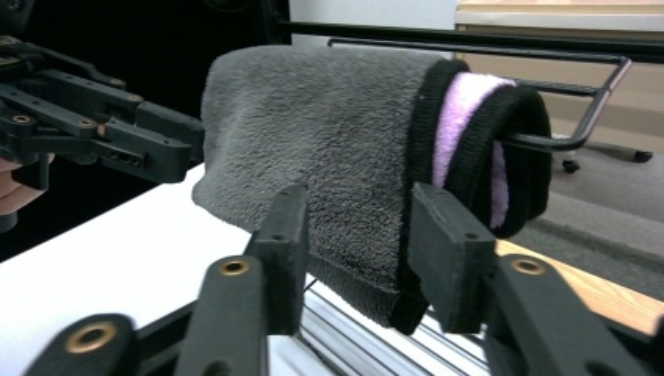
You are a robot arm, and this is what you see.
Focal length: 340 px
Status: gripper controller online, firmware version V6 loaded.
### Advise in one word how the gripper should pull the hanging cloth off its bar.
Slowly

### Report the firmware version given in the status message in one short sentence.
The firmware version is V6.

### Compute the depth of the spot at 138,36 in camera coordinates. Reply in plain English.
126.0 centimetres.

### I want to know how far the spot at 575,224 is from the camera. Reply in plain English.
It's 128.6 centimetres away.

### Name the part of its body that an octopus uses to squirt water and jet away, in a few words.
Its siphon, or funnel

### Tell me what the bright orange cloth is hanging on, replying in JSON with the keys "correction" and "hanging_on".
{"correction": "the cloth is mainly grey with black edging, not bright orange", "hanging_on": "a black metal bar"}

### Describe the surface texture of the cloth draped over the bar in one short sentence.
The cloth has a soft, fuzzy, plush-looking surface.

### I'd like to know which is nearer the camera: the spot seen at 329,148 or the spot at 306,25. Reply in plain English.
Going with the spot seen at 329,148.

